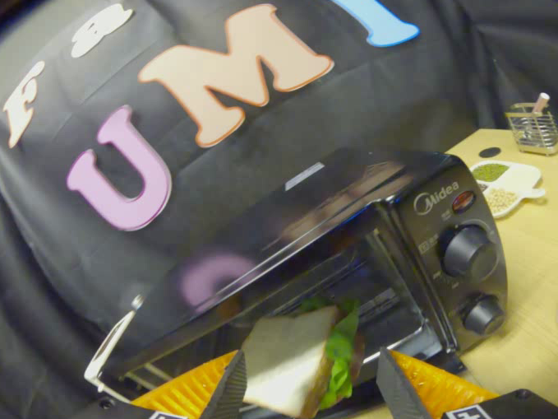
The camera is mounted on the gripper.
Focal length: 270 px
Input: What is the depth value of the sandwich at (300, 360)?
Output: 6.1 in
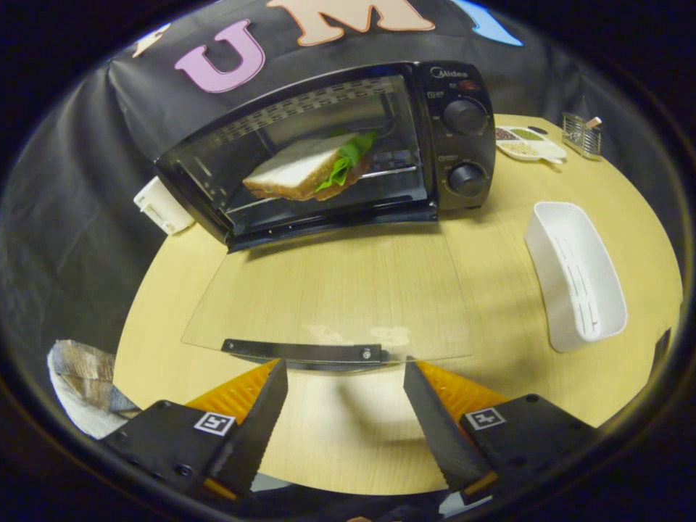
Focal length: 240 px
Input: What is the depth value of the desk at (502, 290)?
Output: 7.8 in
